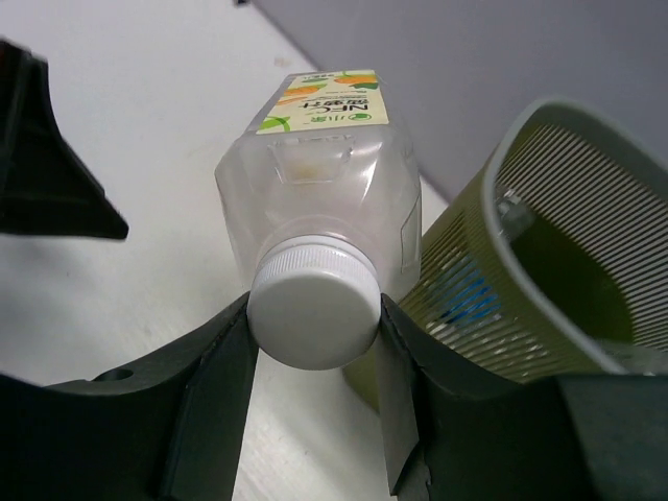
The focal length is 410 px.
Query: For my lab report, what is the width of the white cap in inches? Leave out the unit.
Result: 1.4
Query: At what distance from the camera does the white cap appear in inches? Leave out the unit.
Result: 4.5
